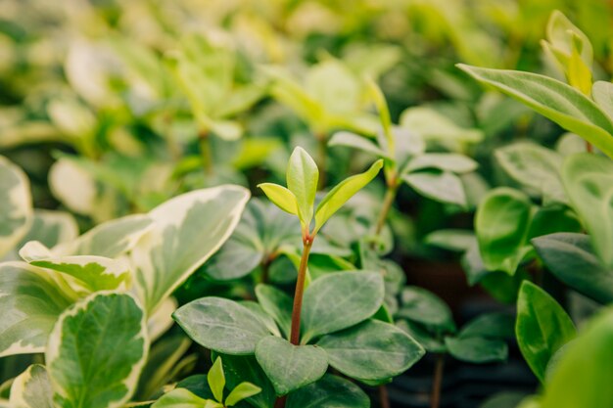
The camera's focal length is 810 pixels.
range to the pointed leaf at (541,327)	10.0 inches
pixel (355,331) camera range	9.9 inches
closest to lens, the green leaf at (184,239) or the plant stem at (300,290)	the plant stem
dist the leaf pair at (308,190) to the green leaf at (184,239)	2.8 inches
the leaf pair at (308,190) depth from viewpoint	9.3 inches
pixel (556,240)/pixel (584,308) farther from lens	pixel (584,308)
